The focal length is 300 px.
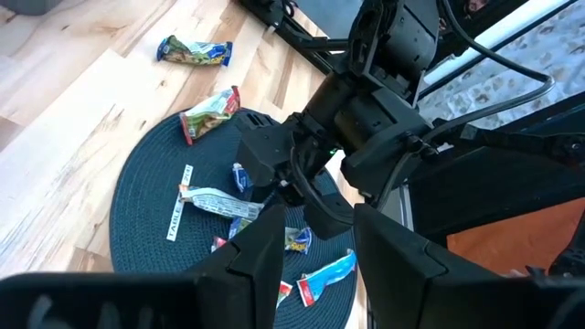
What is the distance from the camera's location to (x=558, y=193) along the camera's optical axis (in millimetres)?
1641

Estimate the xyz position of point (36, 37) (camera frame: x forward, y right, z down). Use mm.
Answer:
(321, -283, -143)

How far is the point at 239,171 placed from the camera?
0.403 metres

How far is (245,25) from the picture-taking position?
1.961ft

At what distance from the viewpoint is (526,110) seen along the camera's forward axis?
2.057 meters

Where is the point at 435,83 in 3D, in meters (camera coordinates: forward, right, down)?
(2.918, 1.398, -0.832)

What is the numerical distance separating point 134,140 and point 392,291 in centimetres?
34.7

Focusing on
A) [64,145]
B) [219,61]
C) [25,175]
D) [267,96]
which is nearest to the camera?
[25,175]

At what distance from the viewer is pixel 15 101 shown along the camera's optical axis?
0.282 m

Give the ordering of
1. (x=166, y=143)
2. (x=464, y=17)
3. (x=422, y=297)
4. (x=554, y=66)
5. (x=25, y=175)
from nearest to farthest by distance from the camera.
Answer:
(x=422, y=297), (x=25, y=175), (x=166, y=143), (x=464, y=17), (x=554, y=66)

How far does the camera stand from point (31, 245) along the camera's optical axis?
24.5 centimetres

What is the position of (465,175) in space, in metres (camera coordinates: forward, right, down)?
(2.162, 1.258, 0.062)

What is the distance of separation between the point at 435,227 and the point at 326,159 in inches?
83.72

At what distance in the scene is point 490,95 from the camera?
91.47 inches

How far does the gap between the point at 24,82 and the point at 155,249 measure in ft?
0.696

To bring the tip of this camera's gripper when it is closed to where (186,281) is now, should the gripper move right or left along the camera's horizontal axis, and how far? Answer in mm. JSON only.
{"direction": "left", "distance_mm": 23}

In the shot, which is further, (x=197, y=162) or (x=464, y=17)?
(x=464, y=17)

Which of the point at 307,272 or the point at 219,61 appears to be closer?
the point at 307,272

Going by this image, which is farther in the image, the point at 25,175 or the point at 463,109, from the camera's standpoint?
the point at 463,109

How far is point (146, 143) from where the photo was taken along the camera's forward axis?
0.350 meters

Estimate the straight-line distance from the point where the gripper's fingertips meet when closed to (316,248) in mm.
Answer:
358

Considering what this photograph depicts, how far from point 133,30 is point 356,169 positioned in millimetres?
382

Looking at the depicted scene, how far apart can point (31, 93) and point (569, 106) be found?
8.358ft

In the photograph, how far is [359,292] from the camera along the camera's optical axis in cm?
47.4

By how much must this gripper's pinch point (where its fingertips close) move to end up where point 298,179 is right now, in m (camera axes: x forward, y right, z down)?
(0.166, -0.006, -0.008)

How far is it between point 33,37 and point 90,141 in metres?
0.133

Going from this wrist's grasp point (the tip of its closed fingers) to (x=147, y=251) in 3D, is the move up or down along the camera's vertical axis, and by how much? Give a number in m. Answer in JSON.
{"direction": "down", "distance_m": 0.067}
